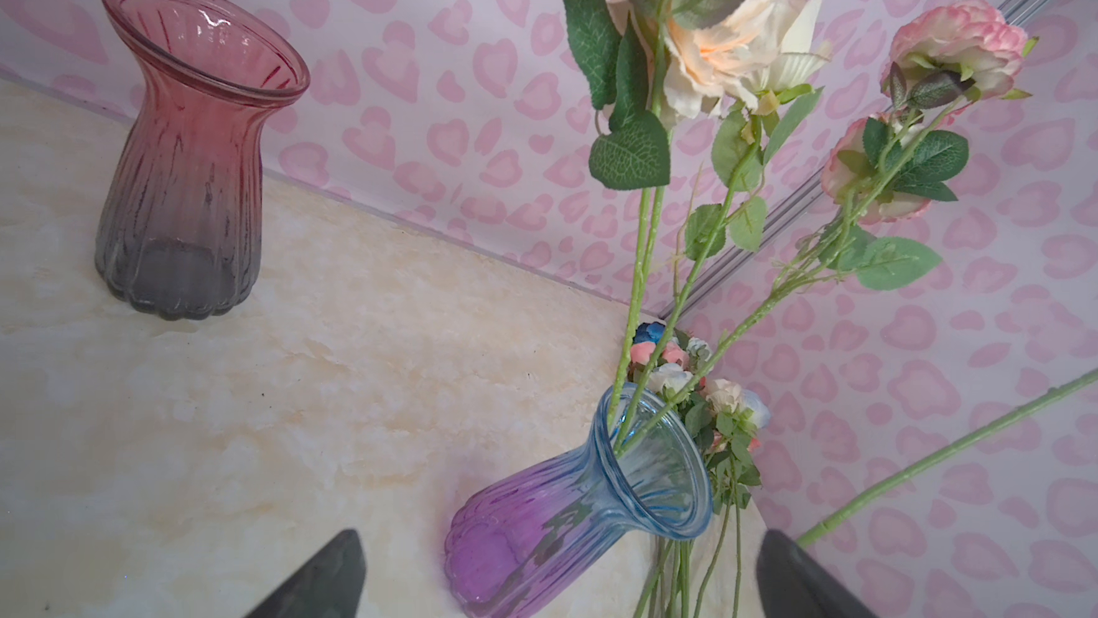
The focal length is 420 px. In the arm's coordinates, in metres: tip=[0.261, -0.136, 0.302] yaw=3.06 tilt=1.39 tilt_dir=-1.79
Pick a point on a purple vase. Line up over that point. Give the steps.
Purple vase: pixel (524, 543)
Spot straight below the gripper: below the image
Gap right in the image ≈ 0.117 m
Gap up in the image ≈ 0.100 m
Image right, in the arm's axes = (cos(yaw), sin(yaw)) = (cos(3.06), sin(3.06)) = (-0.997, 0.082)
Image up, in the arm's axes = (-sin(yaw), cos(yaw)) = (-0.082, -0.997)
Move = gap right × image right + gap up × image up = 0.117 × (-0.997, 0.082) + 0.100 × (-0.082, -0.997) = (-0.125, -0.090) m
Goal = tip + move = (0.261, -0.136) + (-0.125, -0.090) = (0.136, -0.226) m
Distance to move = √((-0.125)² + (-0.090)²) = 0.154 m
Lined up before moving (within 0.02 m)? 0.154 ≥ 0.02, so no
